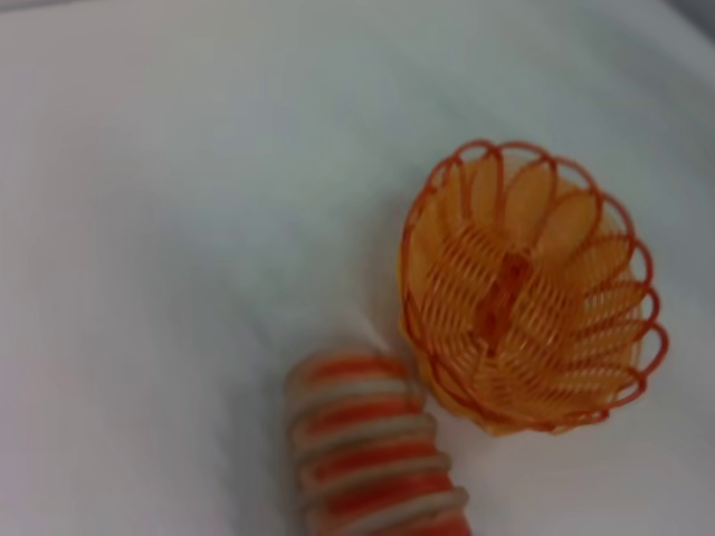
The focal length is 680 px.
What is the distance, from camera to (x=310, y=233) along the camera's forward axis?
0.353m

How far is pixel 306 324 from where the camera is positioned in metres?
0.320

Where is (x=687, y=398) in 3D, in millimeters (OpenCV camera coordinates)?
(194, 73, 395)

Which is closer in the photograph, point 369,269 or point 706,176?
point 369,269

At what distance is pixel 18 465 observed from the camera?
0.238m

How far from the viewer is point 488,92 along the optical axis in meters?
0.503

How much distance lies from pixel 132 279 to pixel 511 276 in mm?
192

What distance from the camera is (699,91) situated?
2.143ft

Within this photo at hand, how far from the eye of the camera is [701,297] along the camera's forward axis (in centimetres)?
45.7

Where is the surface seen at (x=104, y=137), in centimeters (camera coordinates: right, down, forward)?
(-12.0, -6.5, 33.6)

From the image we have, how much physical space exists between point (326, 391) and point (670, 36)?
632mm

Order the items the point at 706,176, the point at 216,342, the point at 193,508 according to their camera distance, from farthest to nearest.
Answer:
the point at 706,176 → the point at 216,342 → the point at 193,508

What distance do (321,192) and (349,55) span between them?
133 mm

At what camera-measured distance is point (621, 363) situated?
32.9cm

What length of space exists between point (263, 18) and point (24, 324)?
10.43 inches

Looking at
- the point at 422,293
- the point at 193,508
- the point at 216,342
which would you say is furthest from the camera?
the point at 422,293

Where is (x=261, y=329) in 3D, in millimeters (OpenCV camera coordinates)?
(-40, 27, 309)

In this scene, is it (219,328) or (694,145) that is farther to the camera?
(694,145)

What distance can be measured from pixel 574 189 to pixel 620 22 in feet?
1.263

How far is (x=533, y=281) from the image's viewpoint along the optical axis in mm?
366

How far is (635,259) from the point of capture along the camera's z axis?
0.448m

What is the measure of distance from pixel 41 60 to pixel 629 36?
54.5cm

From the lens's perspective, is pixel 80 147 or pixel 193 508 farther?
pixel 80 147
